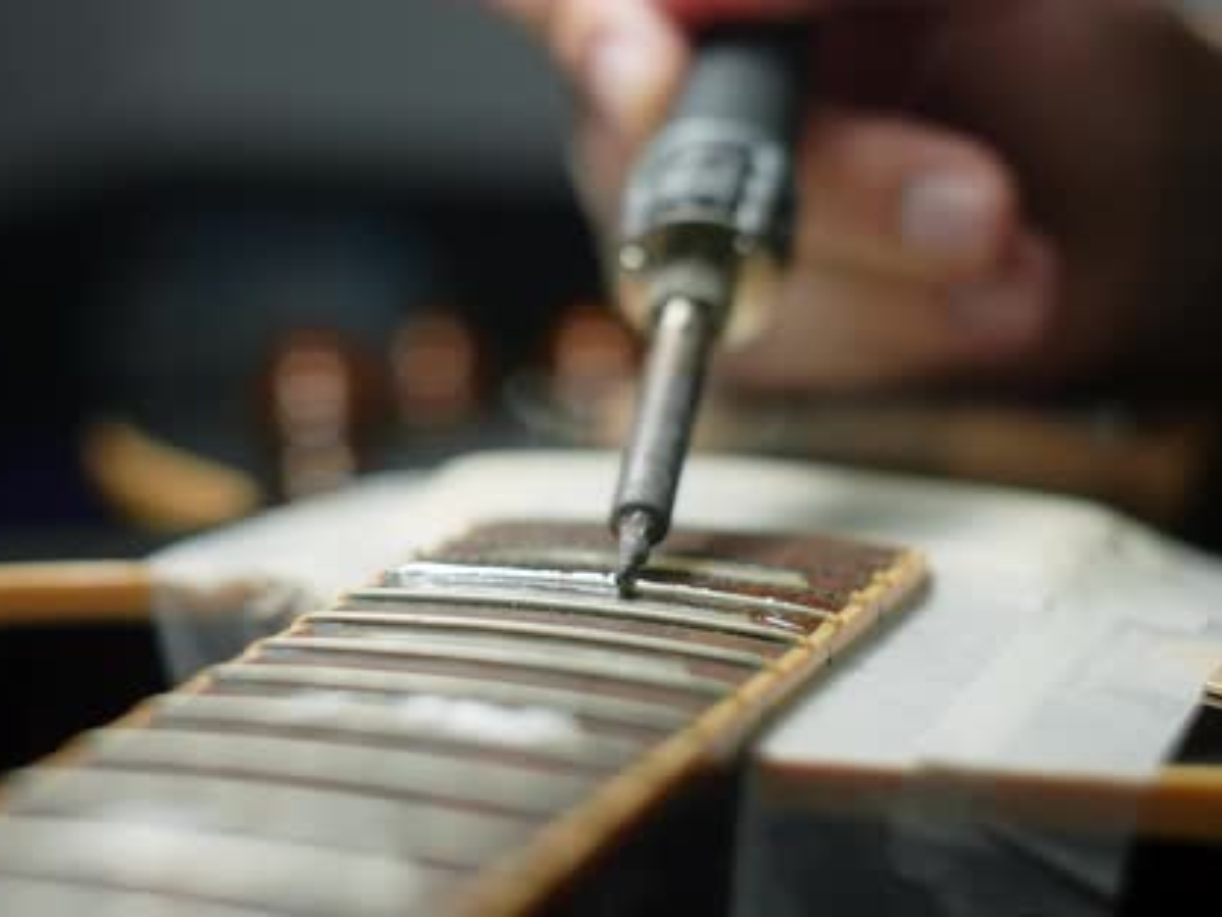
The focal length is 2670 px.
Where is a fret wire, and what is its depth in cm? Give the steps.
Pixel: (271, 815)
Opposite edges: (13, 780), (524, 839)
Apparent size = sqrt((524 - 13)^2 + (839 - 780)^2) = 514 px
Actual size ≈ 5.2 cm
Distance from the camera = focal length * actual size / apparent size = 2670 * 5.2 / 514 = 27.0 cm
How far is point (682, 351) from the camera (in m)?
0.359
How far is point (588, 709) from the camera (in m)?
0.290
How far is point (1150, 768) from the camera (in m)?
0.296
